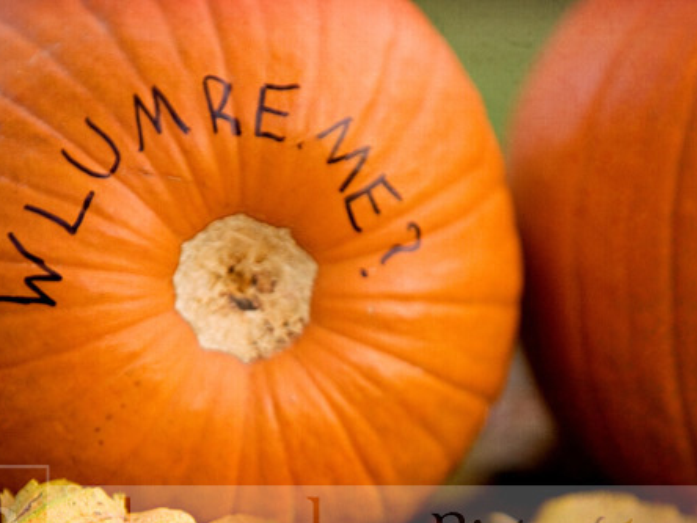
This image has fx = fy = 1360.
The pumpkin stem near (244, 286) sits 39.5 centimeters from the camera.
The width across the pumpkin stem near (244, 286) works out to 4.2 centimeters.
